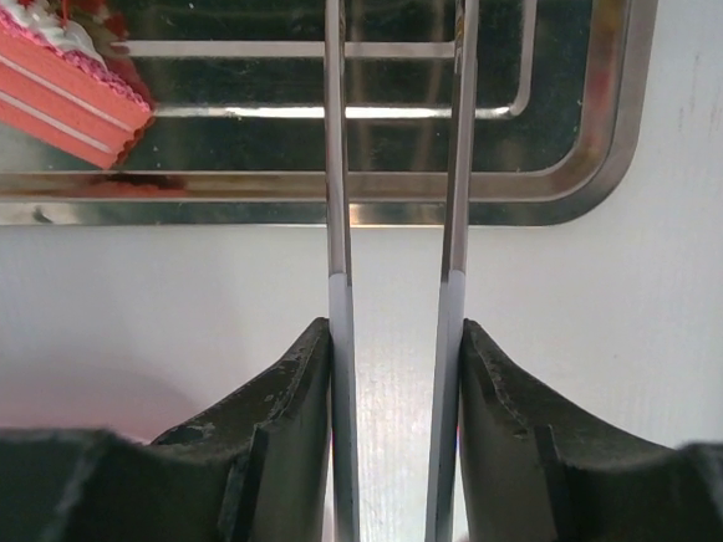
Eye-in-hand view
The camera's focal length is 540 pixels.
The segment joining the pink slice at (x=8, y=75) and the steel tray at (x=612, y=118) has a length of two hundred twelve millimetres.
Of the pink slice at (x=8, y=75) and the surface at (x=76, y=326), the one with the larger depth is the surface at (x=76, y=326).
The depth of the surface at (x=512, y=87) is two hundred two millimetres.
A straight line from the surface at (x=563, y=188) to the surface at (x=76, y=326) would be two hundred sixteen millimetres long.
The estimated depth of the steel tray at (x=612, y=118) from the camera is one hundred ninety-nine millimetres.
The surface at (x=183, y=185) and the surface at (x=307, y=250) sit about fifty-five millimetres from each other.
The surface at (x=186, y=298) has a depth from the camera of two hundred thirty-eight millimetres.
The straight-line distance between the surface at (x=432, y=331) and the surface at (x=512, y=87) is one hundred seven millimetres.
